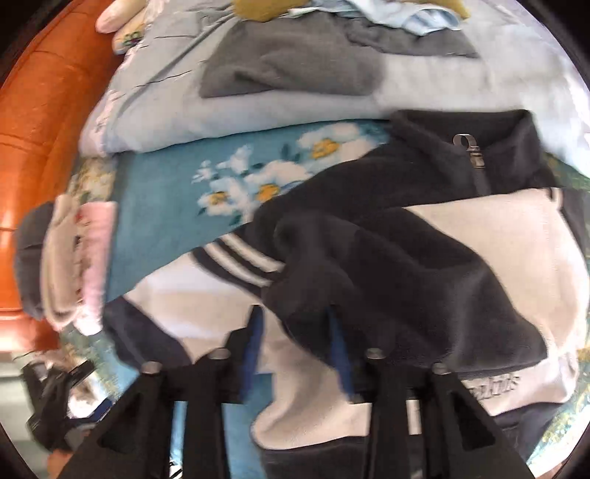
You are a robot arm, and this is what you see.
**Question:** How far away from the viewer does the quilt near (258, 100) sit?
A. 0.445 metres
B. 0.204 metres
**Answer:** B.

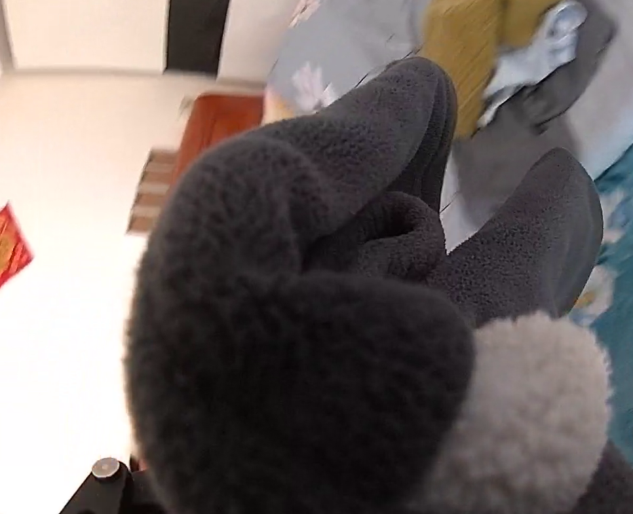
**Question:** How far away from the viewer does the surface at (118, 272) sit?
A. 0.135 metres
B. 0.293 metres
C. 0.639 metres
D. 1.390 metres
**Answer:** D.

